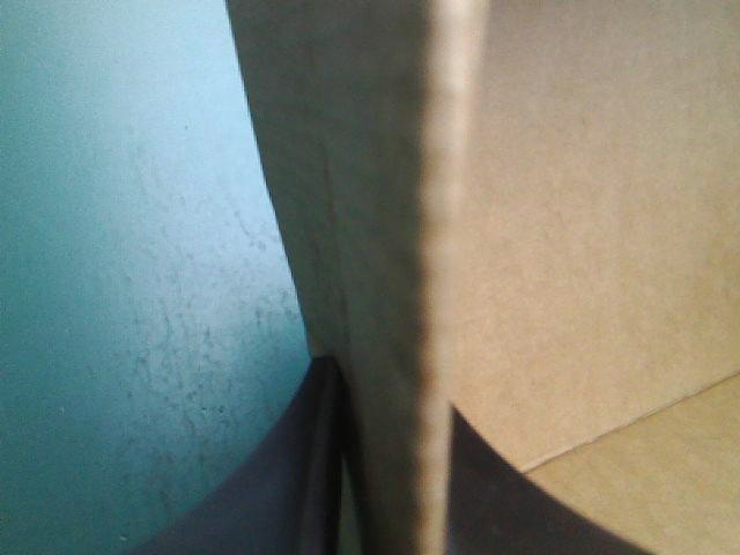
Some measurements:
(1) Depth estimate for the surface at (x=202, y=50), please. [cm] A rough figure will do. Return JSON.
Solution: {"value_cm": 42}
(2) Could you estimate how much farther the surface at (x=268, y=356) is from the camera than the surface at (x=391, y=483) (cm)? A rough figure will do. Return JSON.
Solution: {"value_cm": 27}
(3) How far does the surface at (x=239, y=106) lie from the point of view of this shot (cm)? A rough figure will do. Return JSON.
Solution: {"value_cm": 41}
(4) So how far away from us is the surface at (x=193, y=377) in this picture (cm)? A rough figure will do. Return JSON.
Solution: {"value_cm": 34}
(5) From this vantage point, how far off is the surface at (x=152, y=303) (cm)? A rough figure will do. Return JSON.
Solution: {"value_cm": 35}
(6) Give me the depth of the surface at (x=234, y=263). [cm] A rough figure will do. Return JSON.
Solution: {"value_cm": 37}
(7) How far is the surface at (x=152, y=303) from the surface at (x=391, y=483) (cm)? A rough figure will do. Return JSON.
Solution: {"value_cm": 29}
